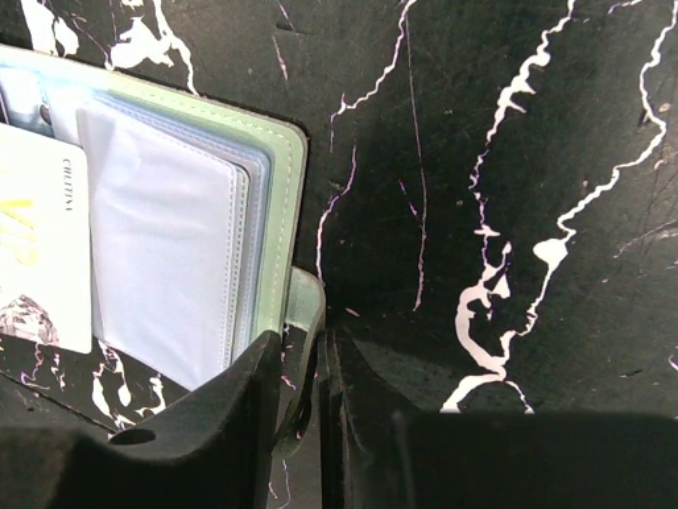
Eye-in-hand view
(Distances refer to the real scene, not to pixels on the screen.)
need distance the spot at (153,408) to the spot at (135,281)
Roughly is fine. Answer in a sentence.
The direct distance between the spot at (153,408) and the spot at (135,281) works out to 9 cm.
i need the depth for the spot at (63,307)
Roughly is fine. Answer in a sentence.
The spot at (63,307) sits 18 cm from the camera.
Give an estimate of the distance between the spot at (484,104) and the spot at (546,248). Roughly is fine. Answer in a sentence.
The spot at (484,104) and the spot at (546,248) are 4 cm apart.
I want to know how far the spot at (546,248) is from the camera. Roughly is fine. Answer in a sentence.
Relative to the camera, the spot at (546,248) sits at a depth of 12 cm.
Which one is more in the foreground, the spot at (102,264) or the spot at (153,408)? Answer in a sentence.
Of the two, the spot at (102,264) and the spot at (153,408), the one nearest the camera is the spot at (102,264).
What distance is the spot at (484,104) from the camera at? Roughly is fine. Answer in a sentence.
The range from the camera to the spot at (484,104) is 11 cm.
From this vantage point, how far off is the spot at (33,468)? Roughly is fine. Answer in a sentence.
Seen from the camera, the spot at (33,468) lies at a depth of 3 cm.
